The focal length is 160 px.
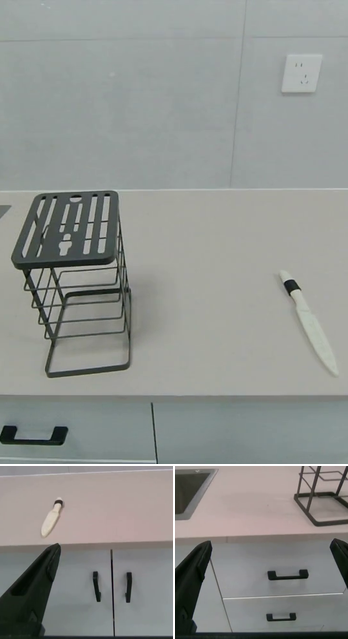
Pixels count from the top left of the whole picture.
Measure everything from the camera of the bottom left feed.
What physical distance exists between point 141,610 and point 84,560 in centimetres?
25.3

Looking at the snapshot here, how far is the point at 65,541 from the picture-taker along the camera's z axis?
0.356m

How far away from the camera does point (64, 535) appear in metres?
0.376

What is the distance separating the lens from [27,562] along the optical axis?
388mm

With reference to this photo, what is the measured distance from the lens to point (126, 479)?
617mm

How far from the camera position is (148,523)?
36.9 cm

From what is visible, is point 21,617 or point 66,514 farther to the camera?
point 66,514

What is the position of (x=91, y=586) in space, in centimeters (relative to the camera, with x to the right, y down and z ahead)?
(1.5, 9.2, 42.5)

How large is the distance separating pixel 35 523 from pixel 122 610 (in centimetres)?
35.5

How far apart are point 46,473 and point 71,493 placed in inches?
11.57

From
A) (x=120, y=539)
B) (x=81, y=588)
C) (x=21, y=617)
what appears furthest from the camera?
(x=81, y=588)

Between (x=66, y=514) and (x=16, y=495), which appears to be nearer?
(x=66, y=514)

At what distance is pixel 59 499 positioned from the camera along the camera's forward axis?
51.6cm

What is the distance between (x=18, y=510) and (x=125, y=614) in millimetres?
460

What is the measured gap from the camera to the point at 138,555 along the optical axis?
0.330 metres

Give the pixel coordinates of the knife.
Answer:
(52, 517)

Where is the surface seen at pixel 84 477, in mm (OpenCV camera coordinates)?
(-5, -317, 670)

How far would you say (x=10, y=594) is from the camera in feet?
0.260
